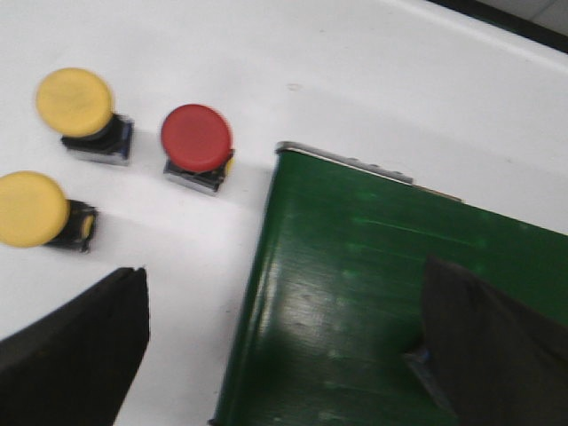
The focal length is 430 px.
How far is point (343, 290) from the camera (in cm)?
23.9
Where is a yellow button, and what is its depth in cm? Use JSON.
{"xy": [34, 204], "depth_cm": 21.3}
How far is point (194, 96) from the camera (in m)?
0.320
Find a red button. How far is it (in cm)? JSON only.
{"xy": [196, 133], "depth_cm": 23.9}
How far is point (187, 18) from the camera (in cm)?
33.2
